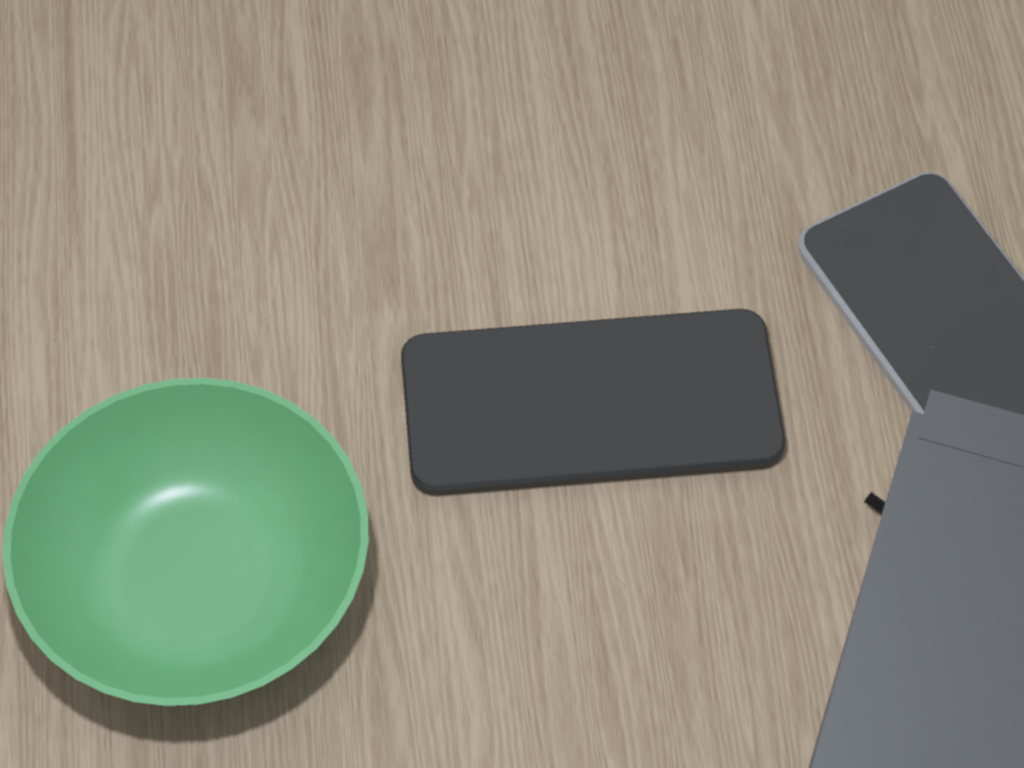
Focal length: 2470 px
Query: Where along the depth axis is the bowl at pixel column 185, row 541, counting from the camera in cm? No need to be exact. Number only.
Result: 101
Query: Report the depth value at the phone at pixel column 925, row 292. Report lengths in cm. No need to be exact. Number only.
Result: 107
Query: What distance is the spot at pixel column 703, row 689 from the camera at in cm? No need to be exact. Number only.
Result: 99
Query: If I drew a straight line from the phone at pixel column 925, row 292 to the spot at pixel column 703, row 689, how long would it be in cm? No need to be exact. Number only.
Result: 21
Query: What's the distance between the bowl at pixel column 185, row 541 and the spot at pixel column 500, row 486 in cm? No need to be exact. Number only.
Result: 13
Query: What's the depth of the spot at pixel column 500, row 486 in this frame in cm? No need to be exact. Number only.
Result: 102
Query: Less than 70 centimeters between the lens and the spot at pixel column 19, row 547? (Y/N)
Result: N
Query: What's the depth to the spot at pixel column 250, row 615 in cm? No need to be exact. Number only.
Result: 100
